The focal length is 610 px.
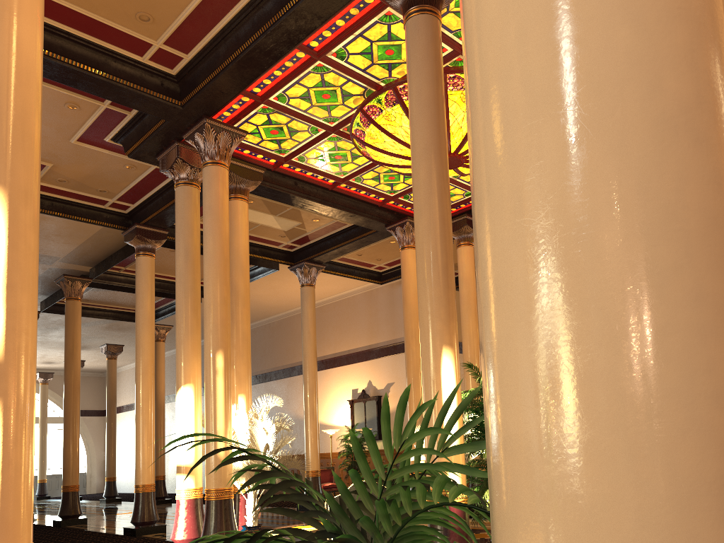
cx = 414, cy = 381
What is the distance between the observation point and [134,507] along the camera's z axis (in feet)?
37.6

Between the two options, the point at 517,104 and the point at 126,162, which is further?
the point at 126,162

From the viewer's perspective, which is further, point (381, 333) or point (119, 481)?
point (119, 481)

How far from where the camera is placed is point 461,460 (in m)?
5.37

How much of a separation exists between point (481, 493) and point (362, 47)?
18.3 ft

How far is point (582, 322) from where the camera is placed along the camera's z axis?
2.22 feet

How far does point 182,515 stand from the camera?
8492 millimetres

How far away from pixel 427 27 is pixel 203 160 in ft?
13.5

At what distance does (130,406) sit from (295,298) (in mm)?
15135

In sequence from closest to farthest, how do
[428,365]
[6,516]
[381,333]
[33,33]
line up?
[6,516] → [33,33] → [428,365] → [381,333]

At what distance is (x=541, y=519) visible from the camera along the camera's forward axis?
0.69 meters

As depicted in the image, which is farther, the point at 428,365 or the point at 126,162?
the point at 126,162

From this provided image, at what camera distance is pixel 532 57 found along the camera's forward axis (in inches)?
28.8

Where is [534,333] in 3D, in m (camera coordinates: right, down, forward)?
(0.14, -0.06, 0.71)

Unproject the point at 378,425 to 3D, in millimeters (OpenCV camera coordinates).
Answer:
(-905, 1284, 17837)

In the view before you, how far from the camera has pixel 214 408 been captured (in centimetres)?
810

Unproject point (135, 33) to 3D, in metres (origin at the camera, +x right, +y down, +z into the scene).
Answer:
(-3.20, -3.98, 7.04)

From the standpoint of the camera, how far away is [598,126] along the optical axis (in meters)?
0.69

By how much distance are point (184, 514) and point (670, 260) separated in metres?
8.75

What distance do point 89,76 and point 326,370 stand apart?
13.0 meters

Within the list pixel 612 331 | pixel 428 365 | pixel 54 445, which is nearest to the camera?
pixel 612 331

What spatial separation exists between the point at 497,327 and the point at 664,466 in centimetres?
26

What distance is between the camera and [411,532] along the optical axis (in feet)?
4.31
